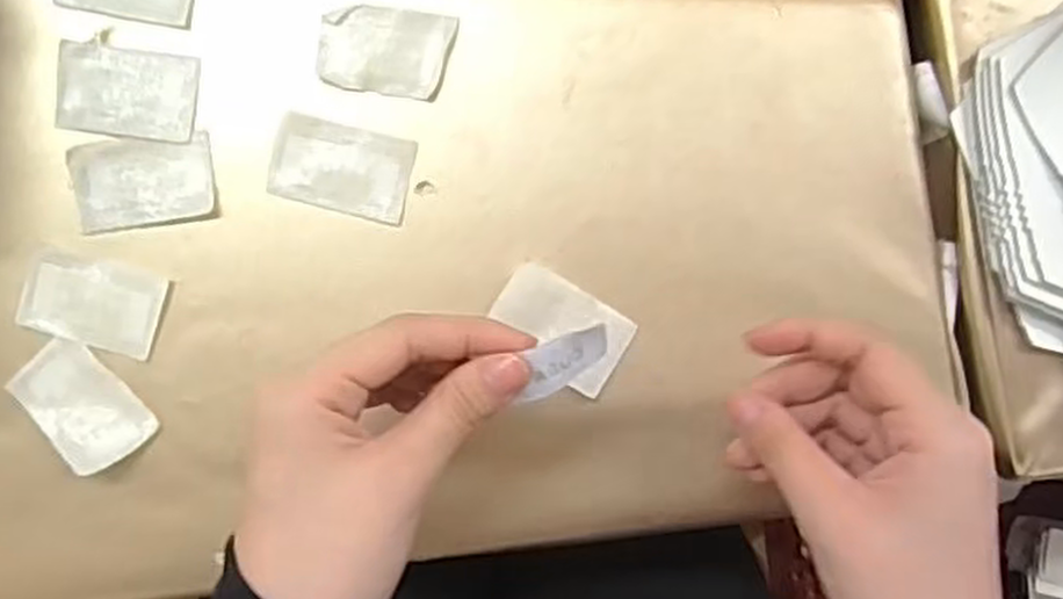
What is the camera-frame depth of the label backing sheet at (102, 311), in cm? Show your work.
Edges: (24, 282), (160, 320)
Physical span across the view ≈ 5.7 cm
Span in the image = sqrt((160 - 24)^2 + (320 - 282)^2) = 141 px
Focal length ≈ 920 px
Distance = focal length * physical span / span in the image = 920 * 5.7 / 141 = 37.2 cm
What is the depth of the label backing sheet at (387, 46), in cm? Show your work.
Edges: (318, 43), (447, 60)
Physical span across the view ≈ 5.2 cm
Span in the image = sqrt((447 - 318)^2 + (60 - 43)^2) = 130 px
Distance = focal length * physical span / span in the image = 920 * 5.2 / 130 = 36.8 cm
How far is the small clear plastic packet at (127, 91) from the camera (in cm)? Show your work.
Edges: (57, 82), (197, 99)
Physical span across the view ≈ 5.7 cm
Span in the image = sqrt((197 - 57)^2 + (99 - 82)^2) = 141 px
Distance = focal length * physical span / span in the image = 920 * 5.7 / 141 = 37.2 cm
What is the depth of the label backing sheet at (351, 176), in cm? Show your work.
Edges: (272, 152), (409, 185)
Physical span across the view ≈ 5.7 cm
Span in the image = sqrt((409 - 272)^2 + (185 - 152)^2) = 141 px
Distance = focal length * physical span / span in the image = 920 * 5.7 / 141 = 37.2 cm
